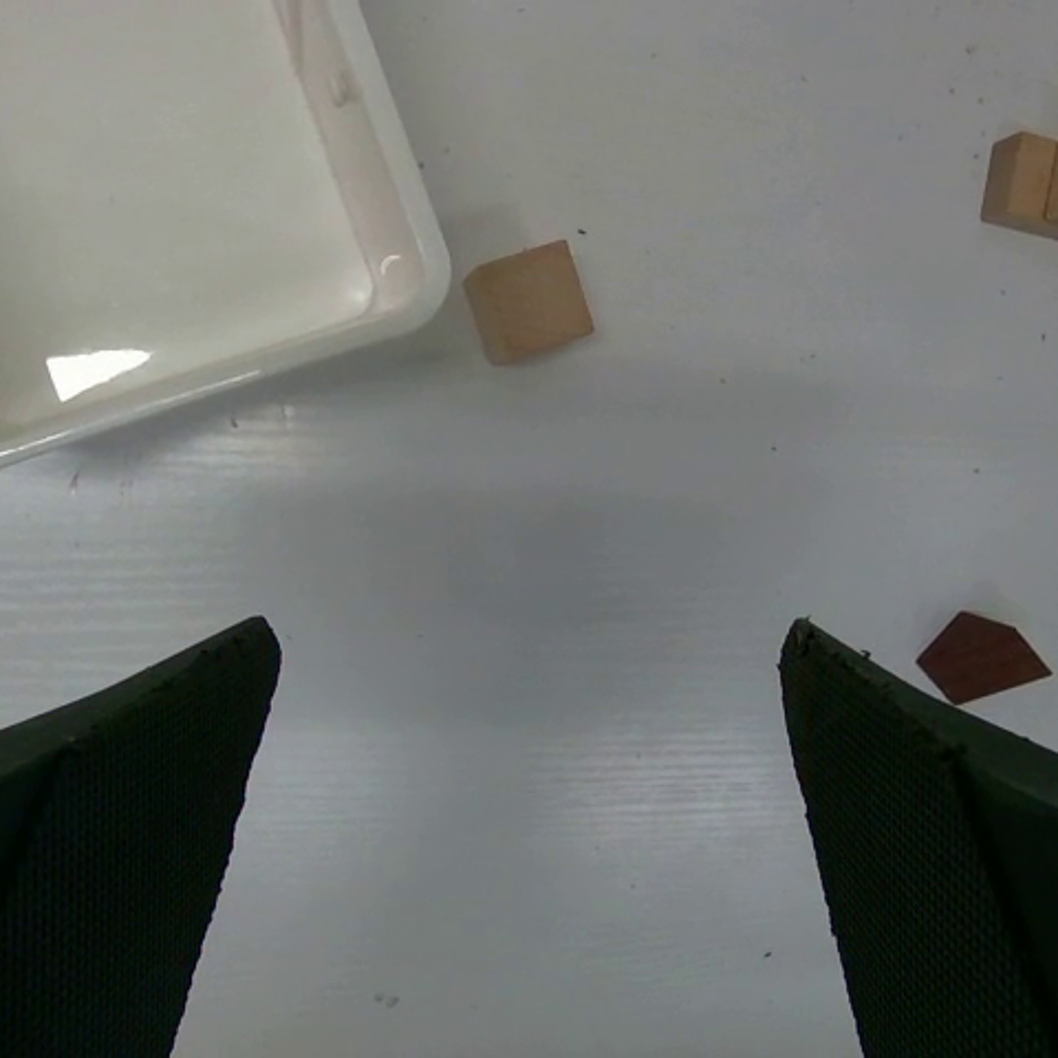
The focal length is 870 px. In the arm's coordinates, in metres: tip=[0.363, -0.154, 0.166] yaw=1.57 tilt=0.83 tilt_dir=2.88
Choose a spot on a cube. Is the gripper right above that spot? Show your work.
Cube: at (525, 296)
Where the gripper would land: (421, 546)
Offset right in the picture ≈ 0.029 m
Offset up in the picture ≈ 0.079 m
Picture right, in the arm's axes = (cos(yaw), sin(yaw)) = (cos(1.57), sin(1.57)) = (0.001, 1.000)
Picture up, in the arm's axes = (-sin(yaw), cos(yaw)) = (-1.000, 0.001)
Move = offset right × picture right + offset up × picture up = 0.029 × (0.001, 1.000) + 0.079 × (-1.000, 0.001) = (-0.079, 0.029) m
Goal = tip + move = (0.363, -0.154) + (-0.079, 0.029) = (0.284, -0.125) m
Length of the move = √((-0.079)² + 0.029²) = 0.084 m
Lined up (within 0.02 m)? 0.084 ≥ 0.02, so no
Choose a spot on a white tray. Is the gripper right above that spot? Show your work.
White tray: at (133, 208)
Where the gripper would land: (421, 546)
Offset right in the picture ≈ -0.086 m
Offset up in the picture ≈ 0.105 m
Picture right, in the arm's axes = (cos(yaw), sin(yaw)) = (cos(1.57), sin(1.57)) = (0.001, 1.000)
Picture up, in the arm's axes = (-sin(yaw), cos(yaw)) = (-1.000, 0.001)
Move = offset right × picture right + offset up × picture up = -0.086 × (0.001, 1.000) + 0.105 × (-1.000, 0.001) = (-0.105, -0.086) m
Goal = tip + move = (0.363, -0.154) + (-0.105, -0.086) = (0.258, -0.240) m
Length of the move = √((-0.105)² + (-0.086)²) = 0.136 m
Lined up (within 0.02 m)? 0.136 ≥ 0.02, so no
